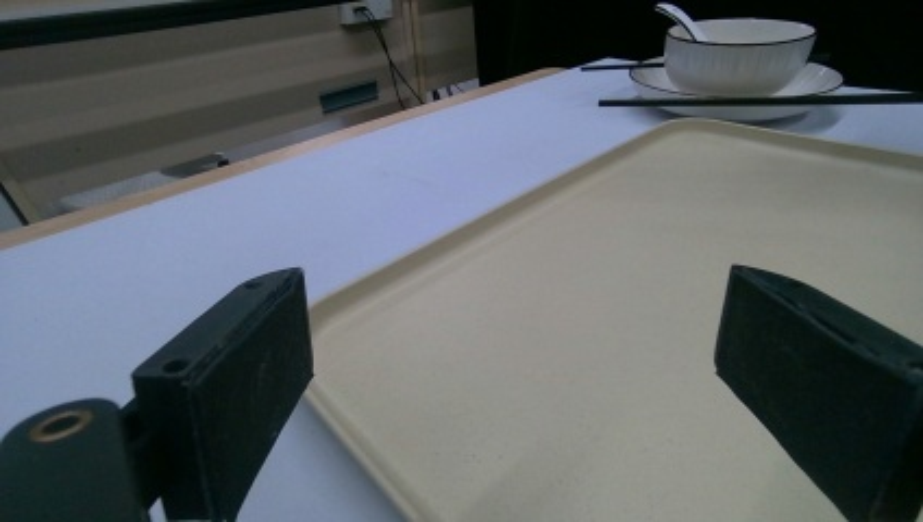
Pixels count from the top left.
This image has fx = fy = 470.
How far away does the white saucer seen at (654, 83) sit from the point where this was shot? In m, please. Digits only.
0.451

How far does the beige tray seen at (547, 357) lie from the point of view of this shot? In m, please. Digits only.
0.197

